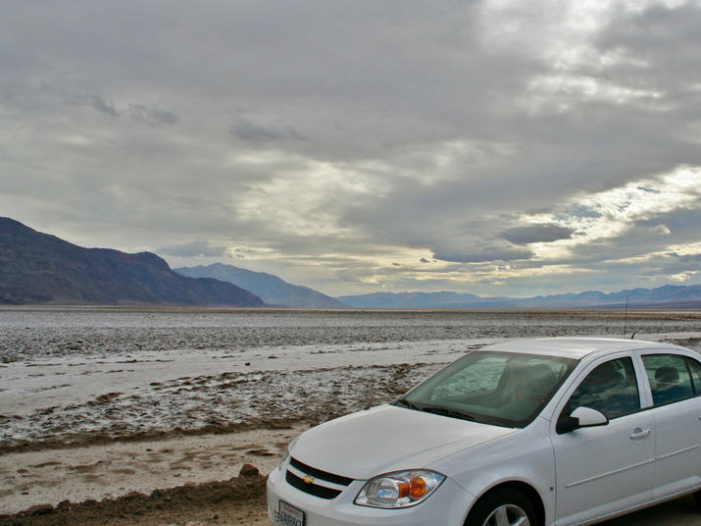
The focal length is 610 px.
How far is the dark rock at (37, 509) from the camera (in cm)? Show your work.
Opposite edges: (23, 513), (54, 507)
Real span: about 28.9 cm
Span in the image = sqrt((54 - 23)^2 + (513 - 507)^2) = 32 px
Distance from the camera = focal length * real span / span in the image = 610 * 28.9 / 32 = 550.9 cm
